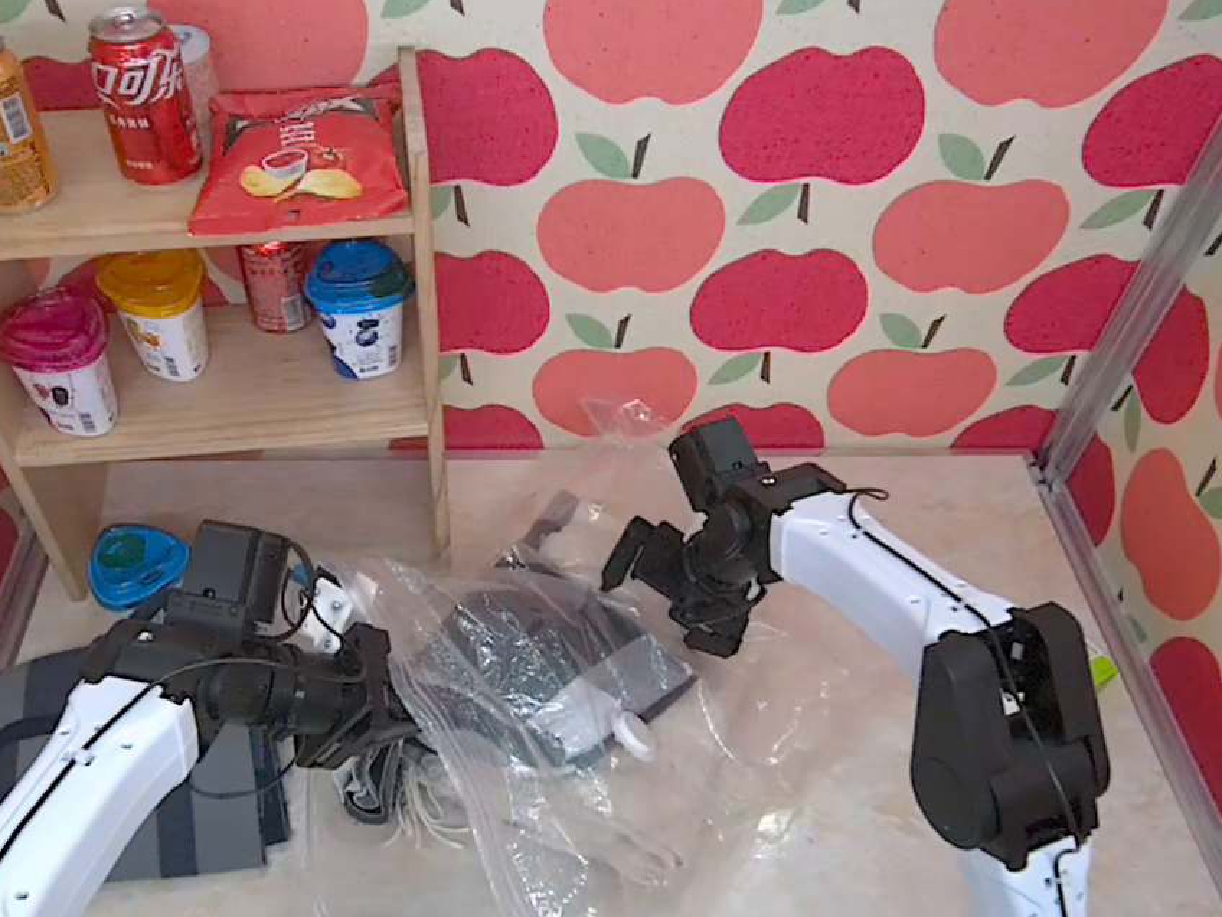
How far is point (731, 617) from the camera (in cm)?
93.4
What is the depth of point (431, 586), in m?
0.85
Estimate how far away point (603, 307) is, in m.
1.12
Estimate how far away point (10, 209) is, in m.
0.79
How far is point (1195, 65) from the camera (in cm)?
91.9
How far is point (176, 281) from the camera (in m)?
0.93
